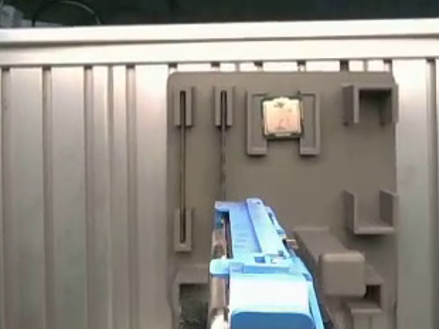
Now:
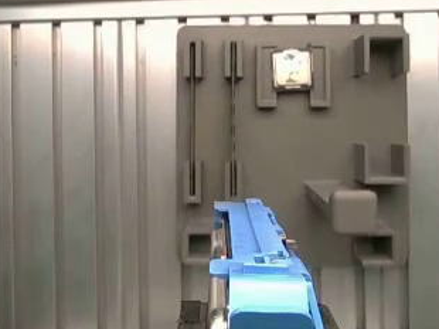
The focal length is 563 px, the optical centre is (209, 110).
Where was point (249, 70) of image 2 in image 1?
[240, 117]
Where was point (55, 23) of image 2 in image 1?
[46, 68]
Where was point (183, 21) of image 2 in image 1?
[173, 67]
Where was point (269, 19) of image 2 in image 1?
[260, 65]
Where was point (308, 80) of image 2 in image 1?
[297, 127]
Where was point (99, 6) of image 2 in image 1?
[90, 50]
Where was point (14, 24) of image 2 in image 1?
[4, 69]
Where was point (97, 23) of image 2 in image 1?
[87, 68]
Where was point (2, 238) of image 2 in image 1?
out of view
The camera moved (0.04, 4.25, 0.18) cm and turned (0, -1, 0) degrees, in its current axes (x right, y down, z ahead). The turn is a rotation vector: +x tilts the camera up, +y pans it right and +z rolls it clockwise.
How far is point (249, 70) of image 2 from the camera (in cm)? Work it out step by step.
Same point in image 1: (240, 117)
Lens distortion: small
Corrected for the turn = (240, 117) rotated by (0, 1, 0) degrees = (250, 117)
Parallax in y = 117 - 70 = 47 px
Pixels from centre = 117 - 110 = 7 px
Depth = (focal length * move down - pixels from centre * move ahead) / parallax = (563 * 4.25 - 7 * 0.18) / 47 = (2392.75 - 1.26) / 47 = 2391.49 / 47 = 50.9 cm
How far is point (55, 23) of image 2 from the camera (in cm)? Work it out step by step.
Same point in image 1: (46, 68)
Lens distortion: small
Corrected for the turn = (46, 68) rotated by (0, 1, 0) degrees = (57, 68)
Parallax in y = 68 - 23 = 45 px
Pixels from centre = 68 - 110 = -42 px
Depth = (focal length * move down - pixels from centre * move ahead) / parallax = (563 * 4.25 - (-42) * 0.18) / 45 = (2392.75 - (-7.56)) / 45 = 2400.31 / 45 = 53.3 cm
